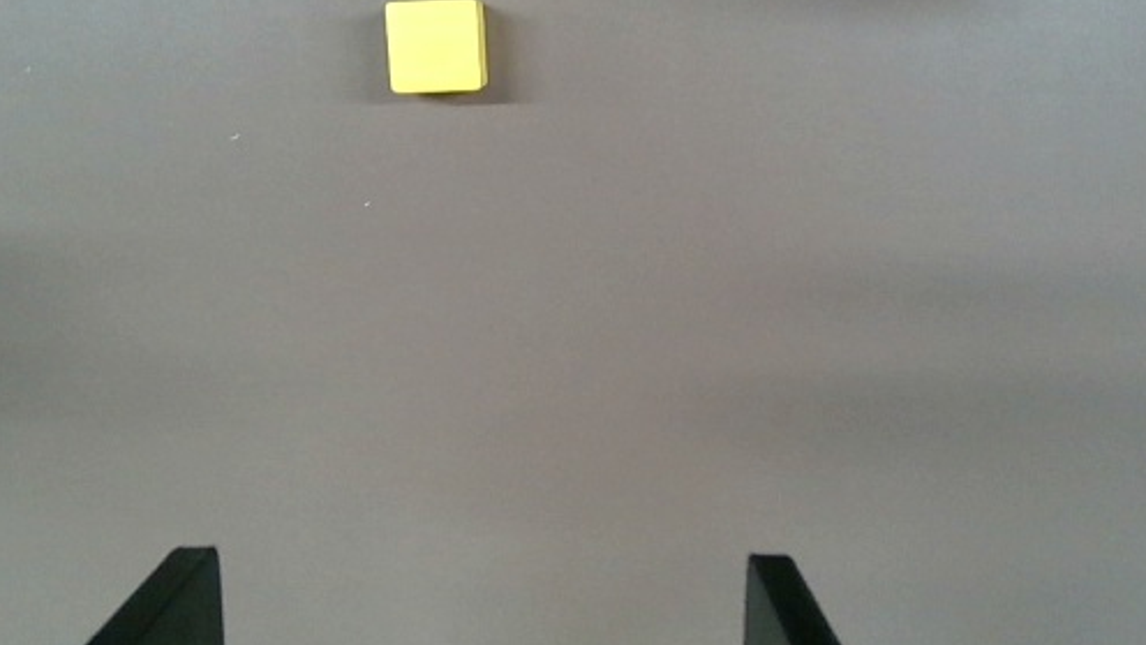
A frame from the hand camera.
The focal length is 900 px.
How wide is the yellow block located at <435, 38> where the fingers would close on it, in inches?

2.0 inches

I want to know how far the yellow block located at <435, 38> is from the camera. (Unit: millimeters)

487 millimeters

